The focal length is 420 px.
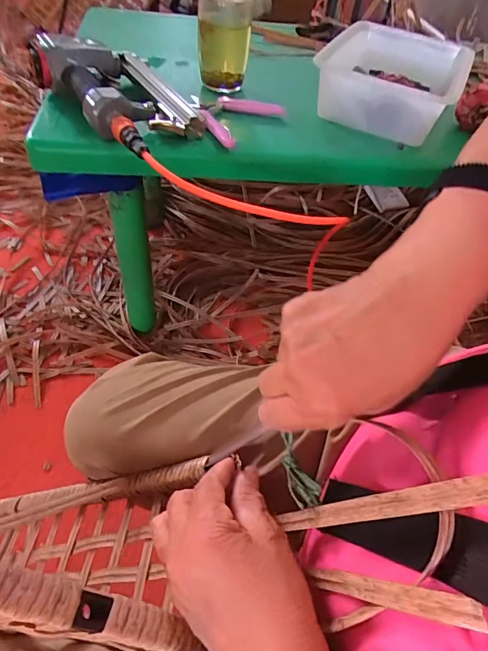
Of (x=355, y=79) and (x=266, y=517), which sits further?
(x=355, y=79)

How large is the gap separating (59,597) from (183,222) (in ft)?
3.589

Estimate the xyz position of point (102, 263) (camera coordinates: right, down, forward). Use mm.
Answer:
(-367, -161, 1084)

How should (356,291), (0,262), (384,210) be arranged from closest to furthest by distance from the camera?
(356,291) → (0,262) → (384,210)

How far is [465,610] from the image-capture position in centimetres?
17.3

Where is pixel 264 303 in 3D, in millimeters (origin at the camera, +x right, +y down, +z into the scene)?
(52, -56, 1061)

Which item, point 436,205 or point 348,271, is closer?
point 436,205

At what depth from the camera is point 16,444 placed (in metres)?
0.751

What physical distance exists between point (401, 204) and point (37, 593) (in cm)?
143.0

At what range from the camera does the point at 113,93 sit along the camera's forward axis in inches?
19.63

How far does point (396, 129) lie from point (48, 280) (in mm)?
830

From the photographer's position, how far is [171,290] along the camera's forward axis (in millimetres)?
1008

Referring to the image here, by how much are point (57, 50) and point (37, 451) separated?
0.633m

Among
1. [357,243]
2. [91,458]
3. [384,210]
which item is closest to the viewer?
[91,458]

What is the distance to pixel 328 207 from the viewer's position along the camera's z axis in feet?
4.262

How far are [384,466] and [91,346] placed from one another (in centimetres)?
77.1

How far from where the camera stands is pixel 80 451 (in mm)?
397

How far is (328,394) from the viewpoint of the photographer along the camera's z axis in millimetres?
215

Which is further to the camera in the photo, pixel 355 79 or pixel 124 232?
pixel 124 232

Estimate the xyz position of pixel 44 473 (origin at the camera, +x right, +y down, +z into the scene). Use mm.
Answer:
(-345, 256, 718)

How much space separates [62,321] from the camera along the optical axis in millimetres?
931

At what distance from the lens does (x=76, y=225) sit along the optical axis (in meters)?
1.167

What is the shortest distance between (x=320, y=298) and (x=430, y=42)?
78.7cm
